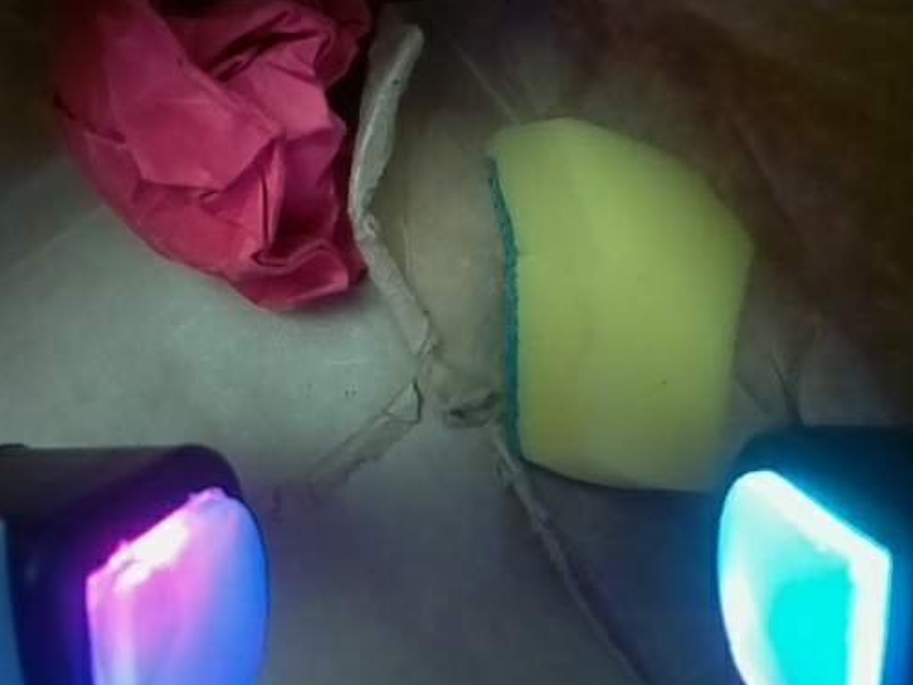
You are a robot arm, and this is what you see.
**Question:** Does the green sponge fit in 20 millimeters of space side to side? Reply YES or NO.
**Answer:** NO

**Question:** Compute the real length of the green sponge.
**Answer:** around 57 millimeters

